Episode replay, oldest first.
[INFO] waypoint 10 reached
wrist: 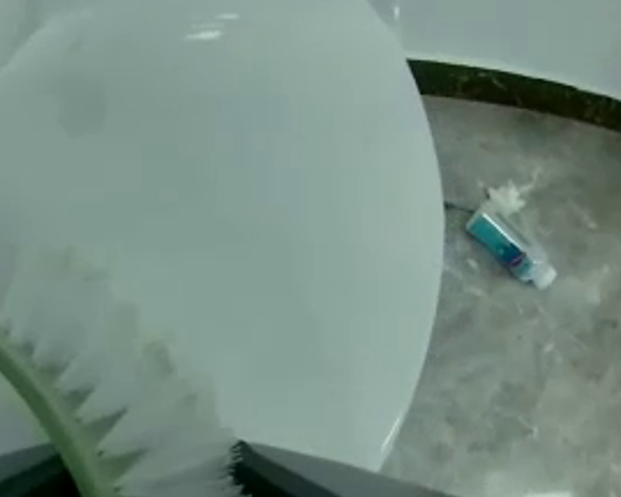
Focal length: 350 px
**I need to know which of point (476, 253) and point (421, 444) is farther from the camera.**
Point (476, 253).

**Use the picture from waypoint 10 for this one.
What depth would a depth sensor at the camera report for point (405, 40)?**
697 mm.

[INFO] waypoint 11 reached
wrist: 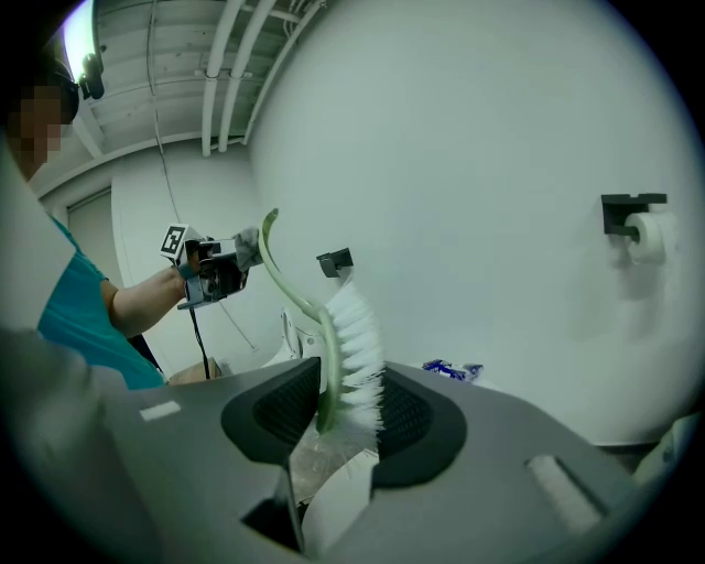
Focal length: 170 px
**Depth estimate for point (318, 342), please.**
1108 mm.

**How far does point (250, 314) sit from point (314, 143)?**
1526 mm.

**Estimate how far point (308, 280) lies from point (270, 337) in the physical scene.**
846 mm.

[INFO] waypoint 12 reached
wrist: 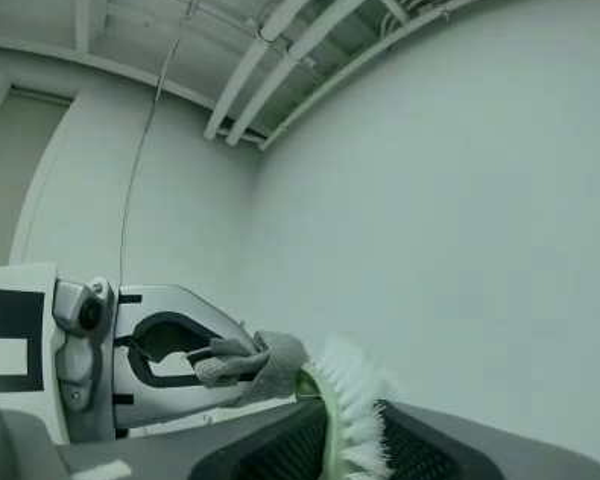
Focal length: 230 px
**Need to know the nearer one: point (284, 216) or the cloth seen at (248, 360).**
The cloth seen at (248, 360).

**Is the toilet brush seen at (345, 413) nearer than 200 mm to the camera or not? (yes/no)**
Yes.

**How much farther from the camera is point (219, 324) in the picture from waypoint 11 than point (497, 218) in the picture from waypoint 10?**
687 mm.

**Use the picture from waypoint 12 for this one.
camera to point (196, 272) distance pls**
1509 mm.

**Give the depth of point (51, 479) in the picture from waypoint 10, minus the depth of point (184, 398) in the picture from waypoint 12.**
-69 mm.

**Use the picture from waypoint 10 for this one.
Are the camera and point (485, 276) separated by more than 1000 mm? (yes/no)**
No.

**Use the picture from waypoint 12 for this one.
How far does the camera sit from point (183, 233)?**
1535 mm.

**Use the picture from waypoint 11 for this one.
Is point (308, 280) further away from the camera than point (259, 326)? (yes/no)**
No.

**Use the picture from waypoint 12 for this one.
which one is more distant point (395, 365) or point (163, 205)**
Point (163, 205).

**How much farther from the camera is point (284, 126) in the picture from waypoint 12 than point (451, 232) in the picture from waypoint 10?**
908 mm.

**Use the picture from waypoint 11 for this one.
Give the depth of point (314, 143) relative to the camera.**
744 mm.

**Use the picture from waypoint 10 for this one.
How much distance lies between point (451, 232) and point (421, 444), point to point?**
363 mm.

